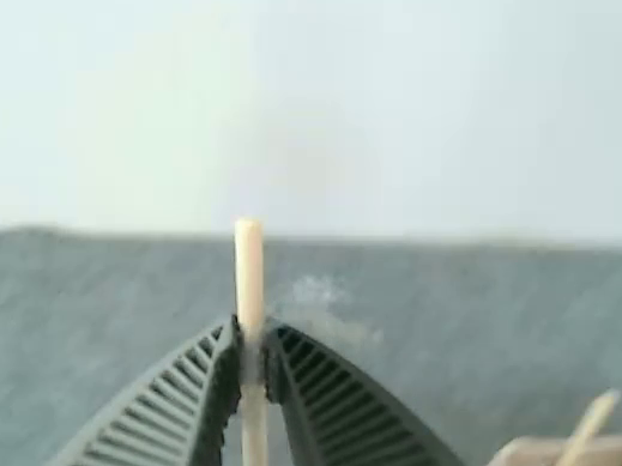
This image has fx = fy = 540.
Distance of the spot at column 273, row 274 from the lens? 451 mm
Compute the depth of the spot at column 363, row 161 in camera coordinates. 427 mm
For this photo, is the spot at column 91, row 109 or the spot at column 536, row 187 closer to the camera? the spot at column 91, row 109
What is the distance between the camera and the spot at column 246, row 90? 360 mm
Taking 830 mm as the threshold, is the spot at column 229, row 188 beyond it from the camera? no
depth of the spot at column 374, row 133 408 mm
